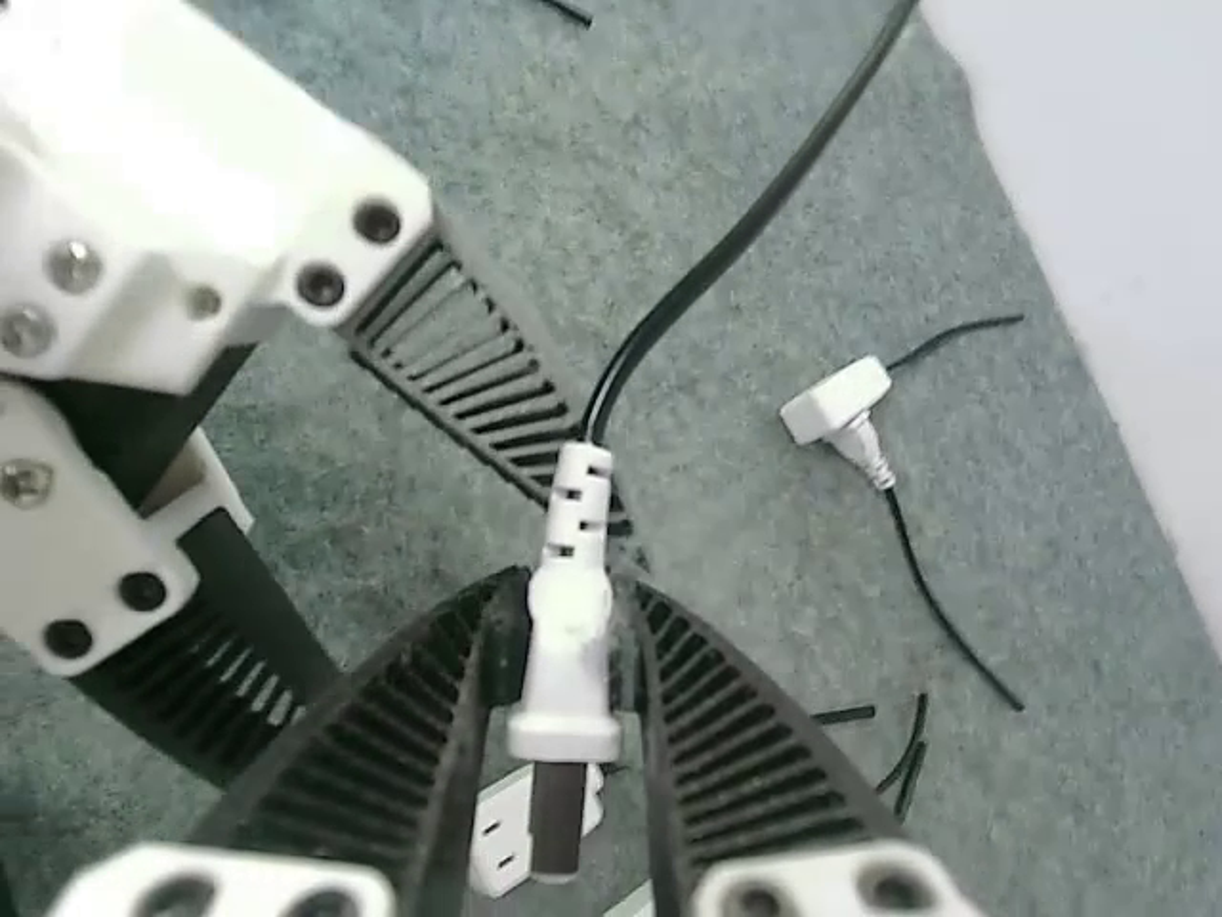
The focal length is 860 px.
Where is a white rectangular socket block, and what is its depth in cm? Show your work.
Location: (825, 409)
Edges: (790, 429), (886, 371)
Size in the image = √((886 − 790)² + (429 − 371)²) = 112 px
Real size ≈ 5.3 cm
Distance = focal length × real size / size in the image = 860 × 5.3 / 112 = 40.7 cm
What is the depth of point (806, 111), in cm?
46.9
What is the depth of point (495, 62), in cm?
40.2
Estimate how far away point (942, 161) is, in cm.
49.9
